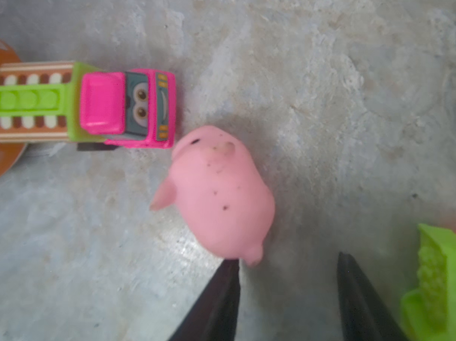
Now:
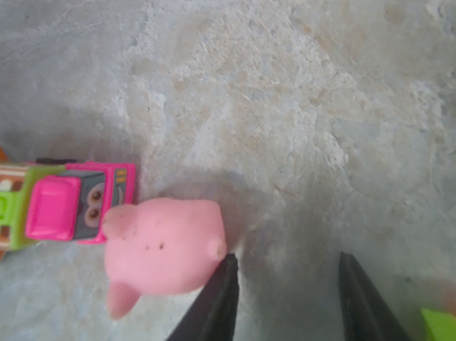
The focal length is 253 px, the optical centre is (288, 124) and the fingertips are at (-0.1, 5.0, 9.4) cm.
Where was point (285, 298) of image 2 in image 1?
[296, 210]
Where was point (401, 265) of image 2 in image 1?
[409, 182]
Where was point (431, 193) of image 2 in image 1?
[442, 115]
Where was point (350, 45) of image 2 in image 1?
out of view
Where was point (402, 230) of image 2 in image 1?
[412, 149]
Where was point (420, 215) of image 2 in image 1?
[430, 136]
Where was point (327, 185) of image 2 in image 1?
[342, 105]
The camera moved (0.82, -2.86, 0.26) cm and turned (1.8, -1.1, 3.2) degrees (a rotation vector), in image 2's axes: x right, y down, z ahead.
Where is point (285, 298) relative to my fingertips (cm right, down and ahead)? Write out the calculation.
Match in image 1: (296, 210)
Lens distortion: small
Corrected for the turn = (296, 210) rotated by (-1.8, 1.1, -3.2) degrees = (306, 218)
Shift in y = 218 − 298 = -80 px
Pixels from centre = 218 − 124 = 94 px
Depth = (focal length × move down − pixels from centre × move ahead) / shift = (253 × (-2.86) − 94 × 0.26) / (-80) = (-723.58 − 24.44) / (-80) = -748.02 / (-80) = 9.4 cm
Right of the camera ≈ -0.1 cm
Down from the camera ≈ 6.1 cm
From the fingertips = (right, down, depth) − fingertips = (-0.1, 6.1, 9.4) − (-0.1, 5.0, 9.4) = (0.0, 1.1, 0.0) cm
Would the fingertips close on that exact spot? yes
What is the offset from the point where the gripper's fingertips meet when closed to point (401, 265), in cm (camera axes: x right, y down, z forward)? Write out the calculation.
Match in image 1: (409, 182)
Lens distortion: small
Corrected for the turn = (409, 182) rotated by (-1.8, 1.1, -3.2) degrees = (419, 184)
Shift in y = 184 − 265 = -81 px
Pixels from centre = 184 − 124 = 60 px
Depth = (focal length × move down − pixels from centre × move ahead) / shift = (253 × (-2.86) − 60 × 0.26) / (-81) = (-723.58 − 15.6) / (-81) = -739.18 / (-81) = 9.1 cm
Right of the camera ≈ 4.1 cm
Down from the camera ≈ 4.8 cm
From the fingertips = (right, down, depth) − fingertips = (4.1, 4.8, 9.1) − (-0.1, 5.0, 9.4) = (4.2, -0.2, -0.3) cm
Would the fingertips close on that exact spot? maybe
